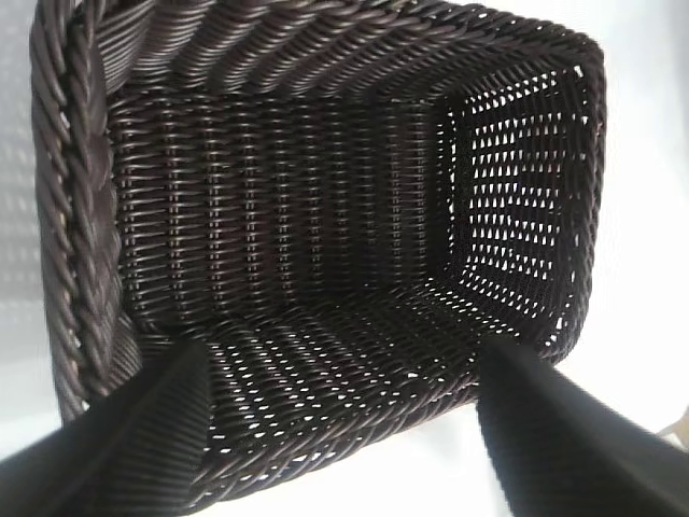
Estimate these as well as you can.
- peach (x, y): not visible
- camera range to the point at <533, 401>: 10 centimetres
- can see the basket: yes
